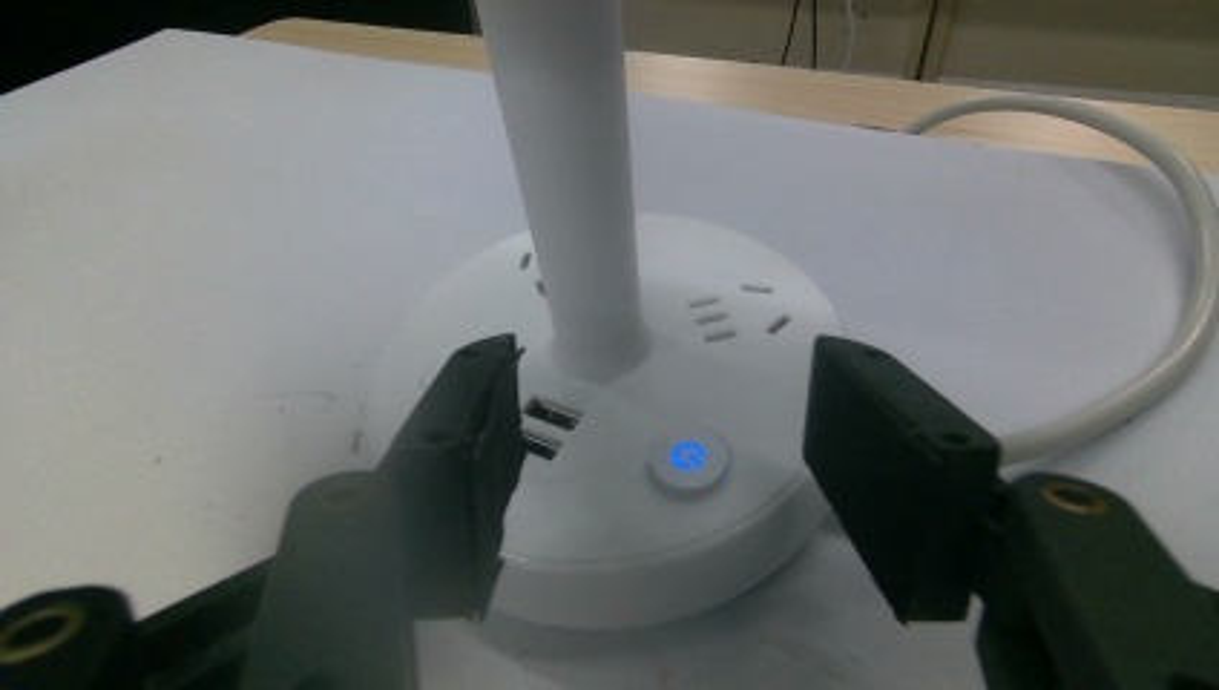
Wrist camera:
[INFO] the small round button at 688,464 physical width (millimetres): 15
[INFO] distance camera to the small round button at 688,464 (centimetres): 12.0
